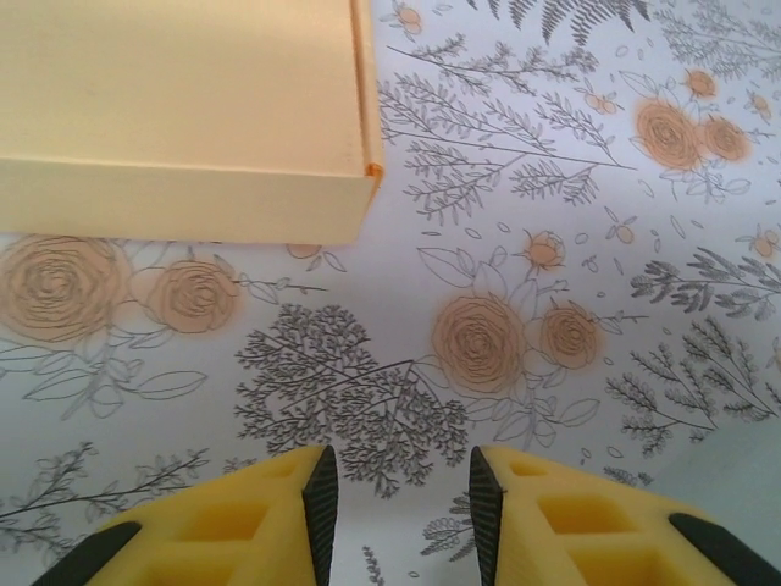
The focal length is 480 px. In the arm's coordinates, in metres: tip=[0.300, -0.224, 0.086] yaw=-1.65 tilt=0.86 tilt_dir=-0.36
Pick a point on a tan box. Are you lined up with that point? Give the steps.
Tan box: pixel (161, 119)
Going straight down, the gripper lands at: (337, 471)
Gap right in the picture ≈ -0.062 m
Gap up in the picture ≈ 0.093 m
Picture right, in the arm's axes = (cos(yaw), sin(yaw)) = (cos(-1.65), sin(-1.65)) = (-0.079, -0.997)
Picture up, in the arm's axes = (-sin(yaw), cos(yaw)) = (0.997, -0.079)
Move = gap right × picture right + gap up × picture up = -0.062 × (-0.079, -0.997) + 0.093 × (0.997, -0.079) = (0.098, 0.054) m
New position = tip + move = (0.300, -0.224) + (0.098, 0.054) = (0.398, -0.170) m
Length of the move = √(0.098² + 0.054²) = 0.112 m
Lined up (within 0.02 m)? 0.112 ≥ 0.02, so no
